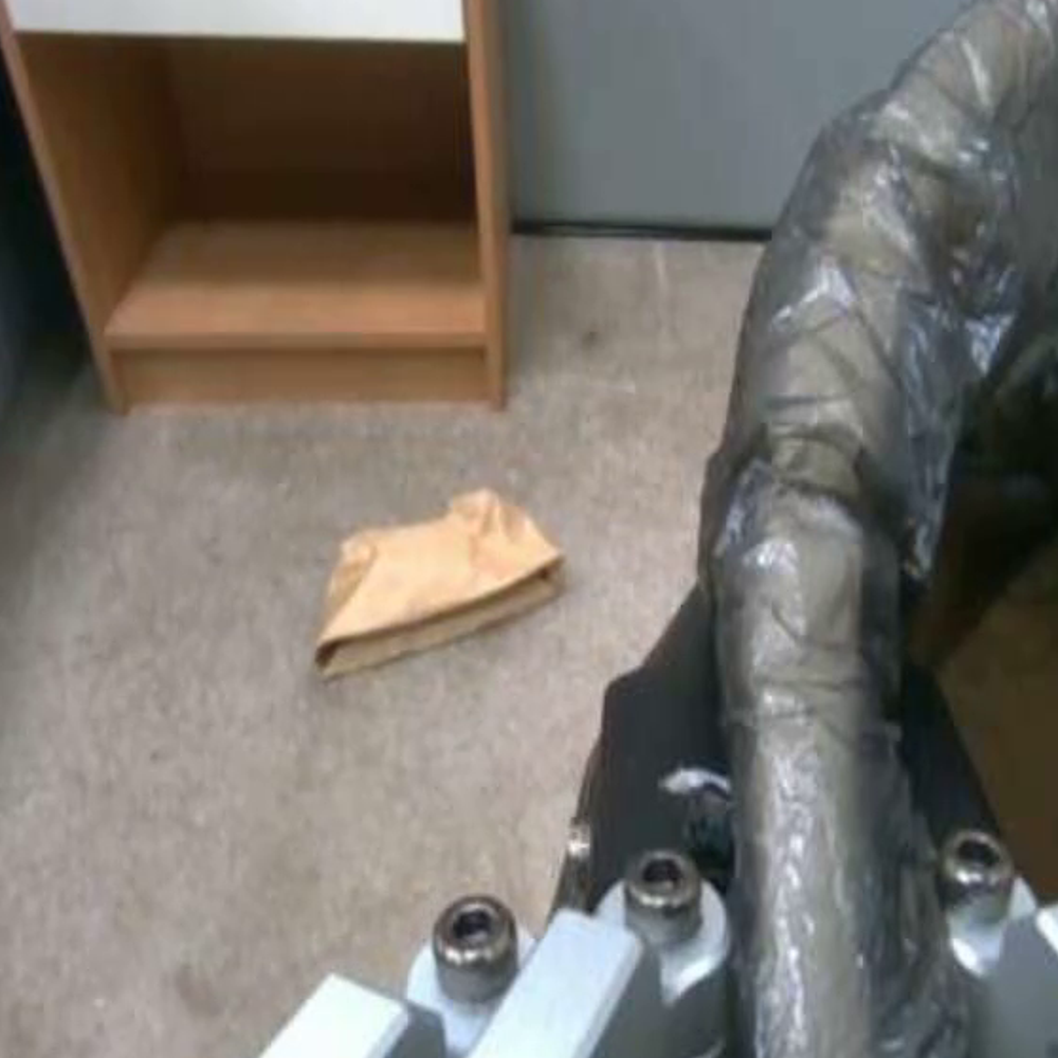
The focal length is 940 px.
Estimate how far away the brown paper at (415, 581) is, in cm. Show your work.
True size ≈ 17.6 cm
Opposite edges: (325, 614), (545, 536)
Apparent size = sqrt((545 - 325)^2 + (614 - 536)^2) = 233 px
Depth = focal length * true size / apparent size = 940 * 17.6 / 233 = 71.0 cm
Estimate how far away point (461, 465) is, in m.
0.884
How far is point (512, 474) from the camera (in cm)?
87.5
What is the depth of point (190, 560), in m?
0.794
